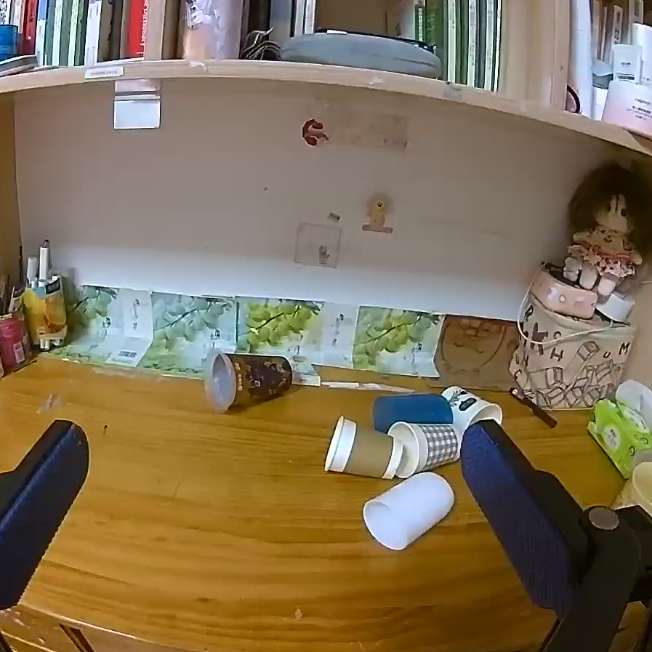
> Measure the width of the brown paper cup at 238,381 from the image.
Around 7.3 centimetres.
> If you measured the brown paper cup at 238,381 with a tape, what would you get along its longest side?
Around 12.8 centimetres.
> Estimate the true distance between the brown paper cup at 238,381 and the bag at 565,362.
Around 52.3 centimetres.
